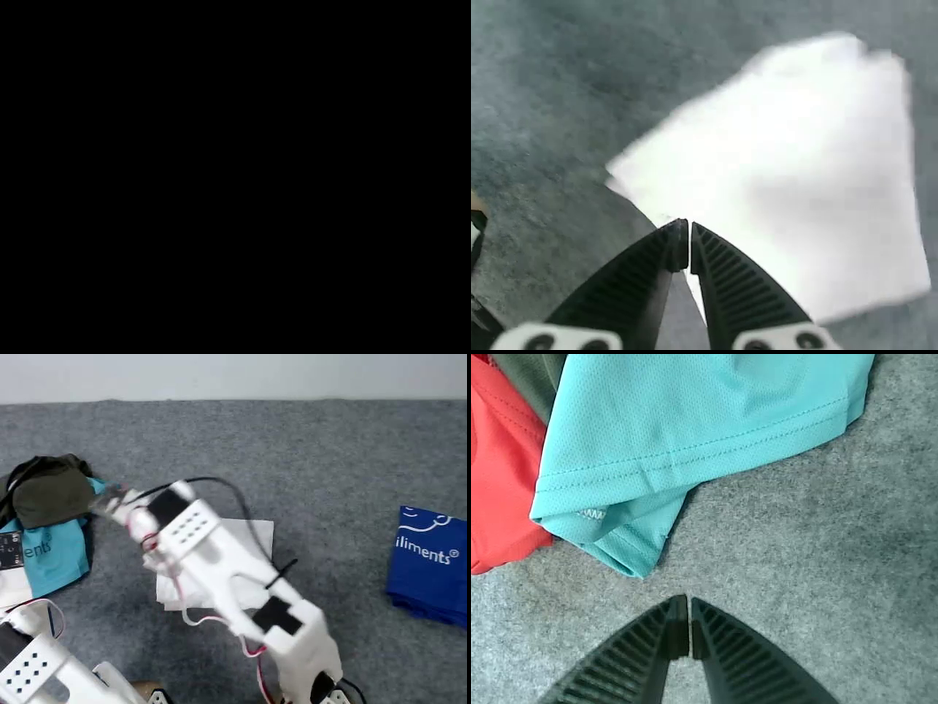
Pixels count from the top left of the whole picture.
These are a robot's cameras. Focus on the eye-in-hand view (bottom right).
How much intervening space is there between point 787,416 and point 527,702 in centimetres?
22.8

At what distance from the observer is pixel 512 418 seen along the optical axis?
0.607 ft

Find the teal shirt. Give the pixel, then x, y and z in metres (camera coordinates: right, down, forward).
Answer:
(703, 412), at (0.000, -0.050, 0.175)

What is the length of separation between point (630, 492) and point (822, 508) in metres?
0.099

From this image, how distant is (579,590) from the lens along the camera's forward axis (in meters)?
0.243

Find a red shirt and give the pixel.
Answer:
(491, 476)

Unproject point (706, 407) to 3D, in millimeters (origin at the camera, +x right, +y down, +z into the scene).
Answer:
(1, -52, 175)

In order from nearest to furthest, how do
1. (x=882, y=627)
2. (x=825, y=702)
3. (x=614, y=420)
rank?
(x=825, y=702) < (x=614, y=420) < (x=882, y=627)

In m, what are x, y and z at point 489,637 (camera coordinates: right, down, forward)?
(-0.139, 0.070, 0.259)

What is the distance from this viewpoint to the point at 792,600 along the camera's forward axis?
20.9cm

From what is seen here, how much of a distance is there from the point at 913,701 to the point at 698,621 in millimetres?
137

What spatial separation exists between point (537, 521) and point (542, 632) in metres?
0.105

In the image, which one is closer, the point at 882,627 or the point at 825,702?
the point at 825,702

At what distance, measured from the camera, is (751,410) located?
0.589 feet

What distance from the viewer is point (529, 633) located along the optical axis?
0.252 meters

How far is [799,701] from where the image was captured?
8.5 cm

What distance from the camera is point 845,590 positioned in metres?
0.202

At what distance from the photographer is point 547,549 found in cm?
25.0

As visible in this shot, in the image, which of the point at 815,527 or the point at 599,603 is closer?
the point at 815,527
